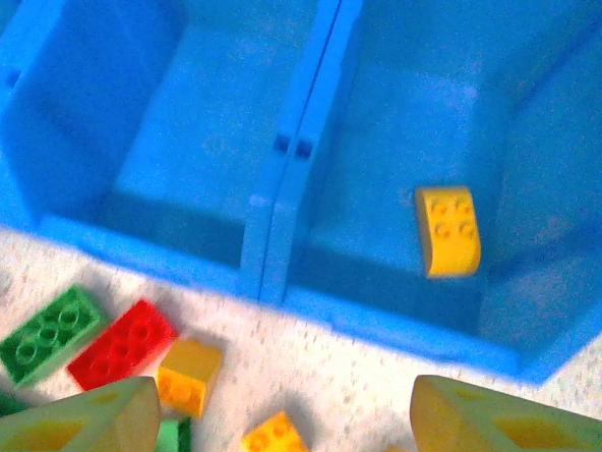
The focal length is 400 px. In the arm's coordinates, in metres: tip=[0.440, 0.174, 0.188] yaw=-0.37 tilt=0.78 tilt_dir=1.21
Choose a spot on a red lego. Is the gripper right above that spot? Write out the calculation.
Red lego: at (137, 338)
Spot straight below the gripper: (287, 387)
Error right in the picture ≈ -0.093 m
Error up in the picture ≈ 0.029 m
Picture right, in the arm's axes = (cos(yaw), sin(yaw)) = (cos(-0.37), sin(-0.37)) = (0.932, -0.362)
Picture up, in the arm's axes = (-sin(yaw), cos(yaw)) = (0.362, 0.932)
Move = error right * picture right + error up * picture up = -0.093 * (0.932, -0.362) + 0.029 * (0.362, 0.932) = (-0.076, 0.061) m
New position = tip + move = (0.440, 0.174) + (-0.076, 0.061) = (0.364, 0.235) m
Distance to move = sqrt((-0.076)^2 + 0.061^2) = 0.097 m
Lined up (within 0.02 m)? 0.097 >= 0.02, so no
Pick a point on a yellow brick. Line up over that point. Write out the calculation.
Yellow brick: at (275, 448)
Spot straight below the gripper: (287, 387)
Error right in the picture ≈ -0.007 m
Error up in the picture ≈ -0.034 m
Picture right, in the arm's axes = (cos(yaw), sin(yaw)) = (cos(-0.37), sin(-0.37)) = (0.932, -0.362)
Picture up, in the arm's axes = (-sin(yaw), cos(yaw)) = (0.362, 0.932)
Move = error right * picture right + error up * picture up = -0.007 * (0.932, -0.362) + (-0.034) * (0.362, 0.932) = (-0.019, -0.029) m
New position = tip + move = (0.440, 0.174) + (-0.019, -0.029) = (0.421, 0.145) m
Distance to move = sqrt((-0.019)^2 + (-0.029)^2) = 0.035 m
Already lined up (within 0.02 m)? 0.035 >= 0.02, so no
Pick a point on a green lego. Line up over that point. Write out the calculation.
Green lego: at (49, 340)
Spot straight below the gripper: (287, 387)
Error right in the picture ≈ -0.153 m
Error up in the picture ≈ 0.030 m
Picture right, in the arm's axes = (cos(yaw), sin(yaw)) = (cos(-0.37), sin(-0.37)) = (0.932, -0.362)
Picture up, in the arm's axes = (-sin(yaw), cos(yaw)) = (0.362, 0.932)
Move = error right * picture right + error up * picture up = -0.153 * (0.932, -0.362) + 0.030 * (0.362, 0.932) = (-0.132, 0.083) m
New position = tip + move = (0.440, 0.174) + (-0.132, 0.083) = (0.308, 0.257) m
Distance to move = sqrt((-0.132)^2 + 0.083^2) = 0.156 m
Already lined up (within 0.02 m)? 0.156 >= 0.02, so no
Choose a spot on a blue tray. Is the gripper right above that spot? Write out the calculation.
Blue tray: at (440, 94)
Spot straight below the gripper: (287, 387)
Error right in the picture ≈ 0.125 m
Error up in the picture ≈ 0.217 m
Picture right, in the arm's axes = (cos(yaw), sin(yaw)) = (cos(-0.37), sin(-0.37)) = (0.932, -0.362)
Picture up, in the arm's axes = (-sin(yaw), cos(yaw)) = (0.362, 0.932)
Move = error right * picture right + error up * picture up = 0.125 * (0.932, -0.362) + 0.217 * (0.362, 0.932) = (0.195, 0.157) m
New position = tip + move = (0.440, 0.174) + (0.195, 0.157) = (0.635, 0.331) m
Distance to move = sqrt(0.195^2 + 0.157^2) = 0.250 m
Lined up (within 0.02 m)? 0.250 >= 0.02, so no
